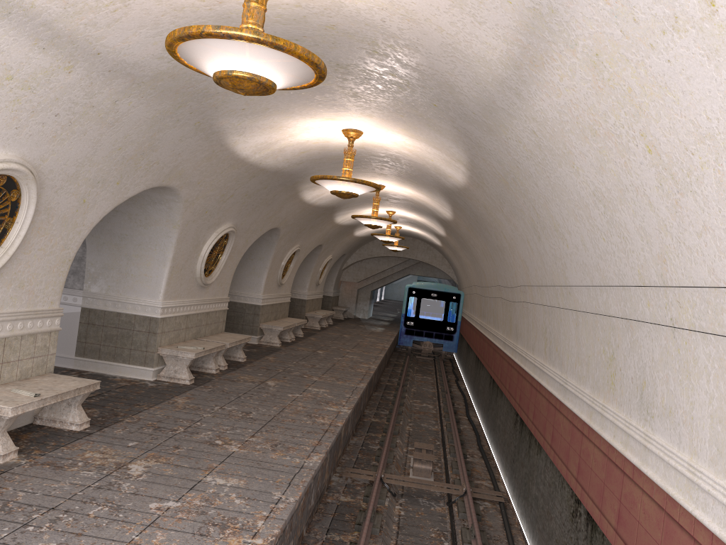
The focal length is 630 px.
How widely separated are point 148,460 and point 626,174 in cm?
489

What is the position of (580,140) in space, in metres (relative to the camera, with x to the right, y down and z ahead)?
(1.41, -0.86, 4.09)

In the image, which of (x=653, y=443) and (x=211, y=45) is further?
(x=653, y=443)

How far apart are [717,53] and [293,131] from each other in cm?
689

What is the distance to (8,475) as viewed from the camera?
5215 millimetres

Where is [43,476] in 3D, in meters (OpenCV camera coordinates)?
(-2.68, 1.71, 5.28)

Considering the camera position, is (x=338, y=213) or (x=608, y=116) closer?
(x=608, y=116)

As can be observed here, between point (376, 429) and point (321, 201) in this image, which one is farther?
point (321, 201)

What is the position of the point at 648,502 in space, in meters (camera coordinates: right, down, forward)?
(1.83, 1.47, 4.03)

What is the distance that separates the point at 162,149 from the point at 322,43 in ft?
8.77

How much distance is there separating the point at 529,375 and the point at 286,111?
482cm

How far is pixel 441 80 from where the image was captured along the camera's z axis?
5.43 metres

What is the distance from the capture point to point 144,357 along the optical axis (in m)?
9.73

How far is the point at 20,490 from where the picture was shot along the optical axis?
493 centimetres

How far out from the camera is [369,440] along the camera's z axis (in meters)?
11.8

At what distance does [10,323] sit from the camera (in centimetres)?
620

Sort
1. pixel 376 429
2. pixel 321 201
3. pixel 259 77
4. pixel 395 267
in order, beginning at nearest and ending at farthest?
pixel 259 77, pixel 376 429, pixel 321 201, pixel 395 267

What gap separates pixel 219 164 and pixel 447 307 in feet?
49.2

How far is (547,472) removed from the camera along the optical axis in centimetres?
736

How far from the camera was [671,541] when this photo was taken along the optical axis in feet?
11.9

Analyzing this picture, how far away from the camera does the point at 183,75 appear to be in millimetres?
5979

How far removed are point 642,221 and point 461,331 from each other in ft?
68.1

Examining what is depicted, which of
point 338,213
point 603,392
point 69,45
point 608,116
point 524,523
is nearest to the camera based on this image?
point 608,116
